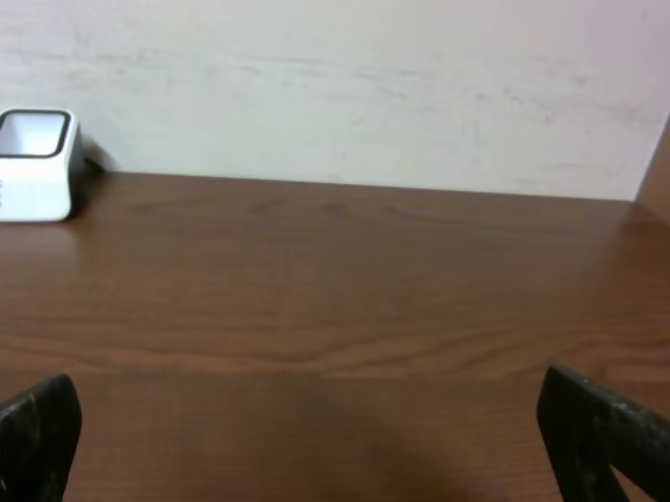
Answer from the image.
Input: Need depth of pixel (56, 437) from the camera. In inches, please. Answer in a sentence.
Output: Pixel (56, 437) appears at a camera distance of 3.2 inches.
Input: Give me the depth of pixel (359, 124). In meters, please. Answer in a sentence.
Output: From where the picture was taken, pixel (359, 124) is about 0.590 meters away.
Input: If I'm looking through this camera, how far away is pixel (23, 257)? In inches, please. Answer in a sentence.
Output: The distance from the camera to pixel (23, 257) is 15.5 inches.
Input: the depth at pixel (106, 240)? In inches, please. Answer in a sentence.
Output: Pixel (106, 240) is at a depth of 17.2 inches.
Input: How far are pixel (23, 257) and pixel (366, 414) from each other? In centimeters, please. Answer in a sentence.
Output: Between pixel (23, 257) and pixel (366, 414), the distance is 33.8 centimeters.
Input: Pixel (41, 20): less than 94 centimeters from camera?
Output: Yes.
